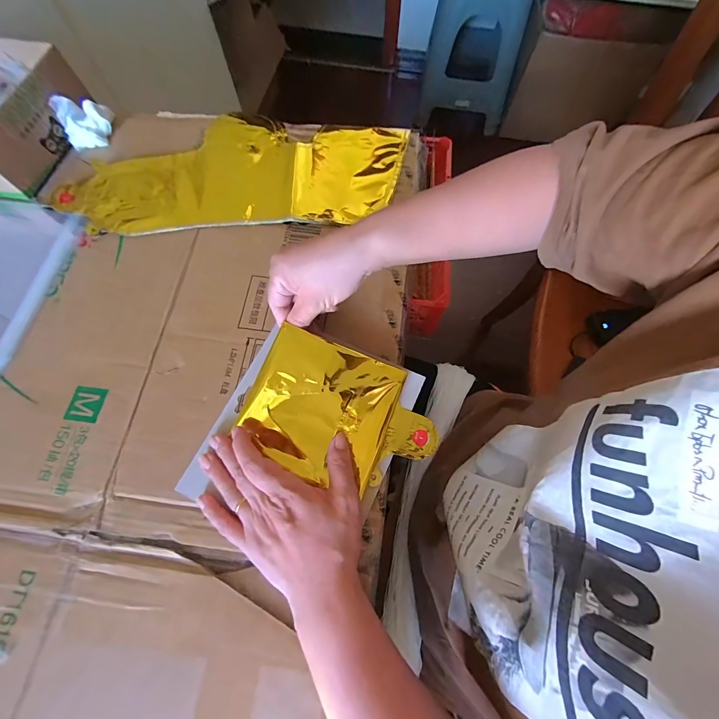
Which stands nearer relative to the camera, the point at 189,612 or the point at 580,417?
the point at 580,417

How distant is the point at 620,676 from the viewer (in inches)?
5.87

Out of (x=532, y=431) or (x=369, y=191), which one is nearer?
(x=532, y=431)

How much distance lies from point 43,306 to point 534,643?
1.709 ft

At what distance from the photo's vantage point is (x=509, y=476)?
31.6cm

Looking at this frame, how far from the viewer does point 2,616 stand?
0.270 meters

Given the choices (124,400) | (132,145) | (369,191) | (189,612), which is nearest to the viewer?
(189,612)

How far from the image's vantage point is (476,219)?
277 mm

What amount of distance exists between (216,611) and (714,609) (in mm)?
311

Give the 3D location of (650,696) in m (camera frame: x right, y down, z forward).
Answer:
(0.121, 0.140, 0.139)

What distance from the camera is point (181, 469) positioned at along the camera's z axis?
0.307 metres

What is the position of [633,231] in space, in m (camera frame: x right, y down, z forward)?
(0.187, -0.087, 0.229)

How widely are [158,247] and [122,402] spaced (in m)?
0.184

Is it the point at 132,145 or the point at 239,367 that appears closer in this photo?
the point at 239,367

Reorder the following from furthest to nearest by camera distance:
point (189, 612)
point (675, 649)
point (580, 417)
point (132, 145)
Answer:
point (132, 145) > point (189, 612) > point (580, 417) > point (675, 649)

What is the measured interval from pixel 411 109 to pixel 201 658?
7.137 feet

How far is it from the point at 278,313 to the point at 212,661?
0.287m

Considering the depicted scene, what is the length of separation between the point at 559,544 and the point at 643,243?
0.205 meters

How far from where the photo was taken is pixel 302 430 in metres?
0.311

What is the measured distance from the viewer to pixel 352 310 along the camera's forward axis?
0.363m

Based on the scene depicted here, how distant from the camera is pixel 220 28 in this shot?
137.8cm

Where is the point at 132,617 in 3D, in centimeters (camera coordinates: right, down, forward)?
(-18.1, 20.6, 26.8)

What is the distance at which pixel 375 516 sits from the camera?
29.4 centimetres
